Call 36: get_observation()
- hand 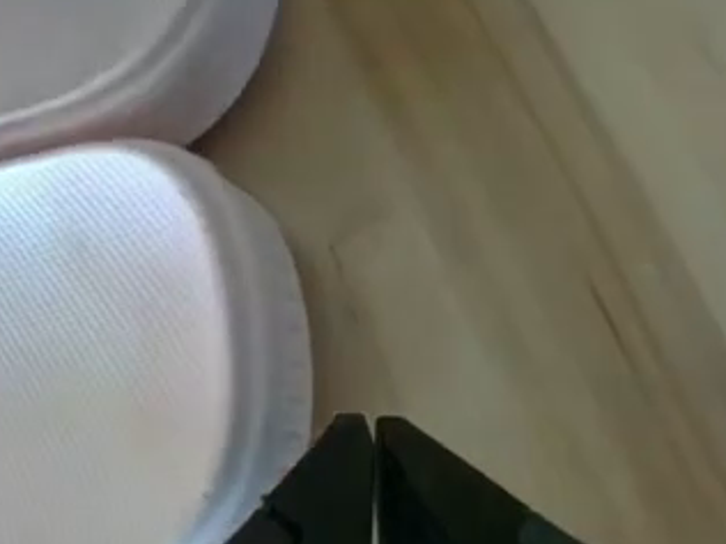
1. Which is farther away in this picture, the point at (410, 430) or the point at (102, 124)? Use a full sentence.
In this photo, of the point at (410, 430) and the point at (102, 124), the more distant one is the point at (102, 124).
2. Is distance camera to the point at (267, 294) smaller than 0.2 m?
Yes.
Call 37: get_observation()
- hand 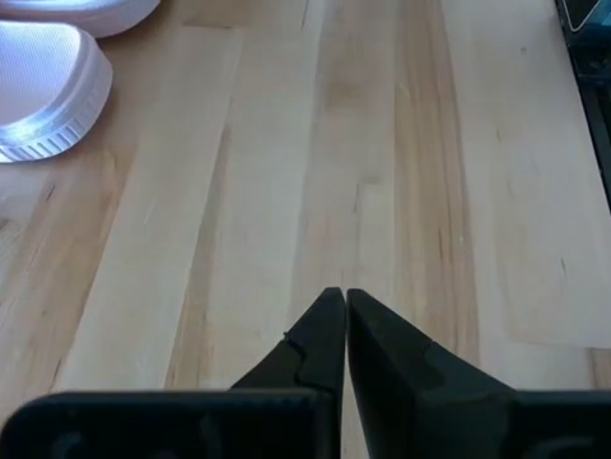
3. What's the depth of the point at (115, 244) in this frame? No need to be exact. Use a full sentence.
Relative to the camera, the point at (115, 244) sits at a depth of 0.19 m.
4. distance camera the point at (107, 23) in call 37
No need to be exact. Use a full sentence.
The distance from the camera to the point at (107, 23) in call 37 is 0.23 m.
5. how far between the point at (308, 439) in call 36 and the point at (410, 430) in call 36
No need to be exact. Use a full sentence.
The distance from the point at (308, 439) in call 36 to the point at (410, 430) in call 36 is 0.03 m.
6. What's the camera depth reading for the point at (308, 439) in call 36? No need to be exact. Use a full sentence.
The point at (308, 439) in call 36 has a depth from the camera of 0.12 m.
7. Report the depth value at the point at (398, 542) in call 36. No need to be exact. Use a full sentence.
The distance from the camera to the point at (398, 542) in call 36 comes out to 0.08 m.
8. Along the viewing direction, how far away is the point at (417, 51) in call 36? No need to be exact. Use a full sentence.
Looking through the camera, the point at (417, 51) in call 36 is about 0.14 m away.
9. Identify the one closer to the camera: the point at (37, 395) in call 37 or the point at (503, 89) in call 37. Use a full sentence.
Looking at the point at (37, 395) in call 37 and the point at (503, 89) in call 37, what sits nearer the lens is the point at (37, 395) in call 37.
